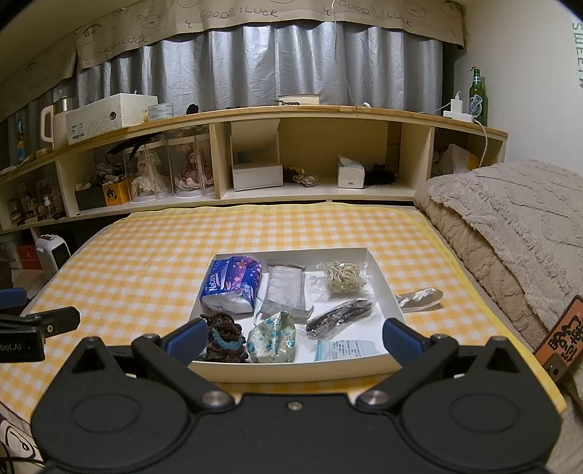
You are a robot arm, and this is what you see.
- Say whether point <375, 69> sits closer to the lens than the white box at <292, 368> does. (Y/N)
= N
- Is it the case that point <110, 141> is closer to the camera than point <470, 296>? (Y/N)
= N
